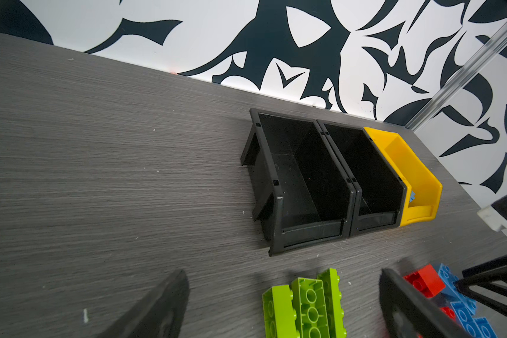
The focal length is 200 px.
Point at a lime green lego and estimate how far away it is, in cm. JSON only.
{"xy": [283, 336], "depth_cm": 17.4}
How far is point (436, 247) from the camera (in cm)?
39.2
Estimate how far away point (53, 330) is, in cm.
14.8
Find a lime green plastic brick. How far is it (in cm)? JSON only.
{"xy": [308, 302], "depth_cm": 20.9}
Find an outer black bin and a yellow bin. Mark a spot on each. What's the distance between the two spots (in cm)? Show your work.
Outer black bin: at (302, 184), depth ≈ 34.5 cm
Yellow bin: at (420, 181), depth ≈ 40.2 cm
Difference in the image plane ≈ 24.6 cm
Depth difference = 40.2 - 34.5 = 5.7 cm
Straight-line distance = sqrt(difference in the image plane^2 + depth difference^2) = sqrt(24.6^2 + 5.7^2) = 25.3 cm
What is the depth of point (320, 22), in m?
0.462
